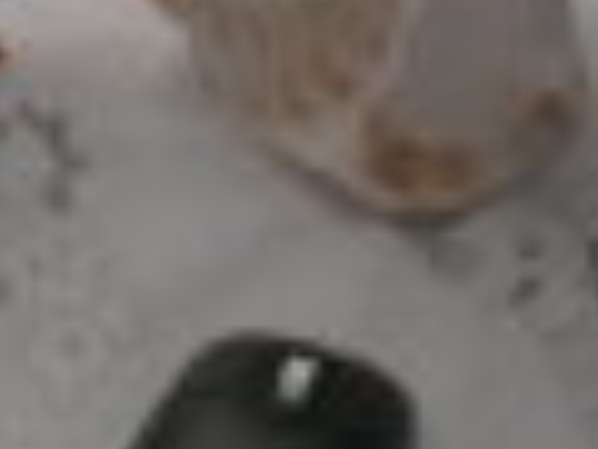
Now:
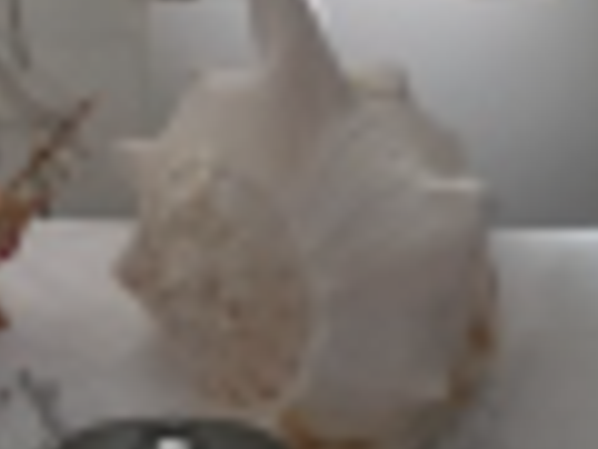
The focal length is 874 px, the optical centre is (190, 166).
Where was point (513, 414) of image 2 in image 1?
out of view
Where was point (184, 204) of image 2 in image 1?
out of view
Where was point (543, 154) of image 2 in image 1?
out of view
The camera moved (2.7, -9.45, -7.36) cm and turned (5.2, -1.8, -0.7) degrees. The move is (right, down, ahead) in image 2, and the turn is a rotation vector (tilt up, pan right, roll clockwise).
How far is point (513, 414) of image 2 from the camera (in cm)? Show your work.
Same point in image 1: out of view, so can't triangulate
Estimated depth ≈ 38.5 cm
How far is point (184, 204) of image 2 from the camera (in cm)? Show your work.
Same point in image 1: out of view, so can't triangulate
Estimated depth ≈ 37.2 cm
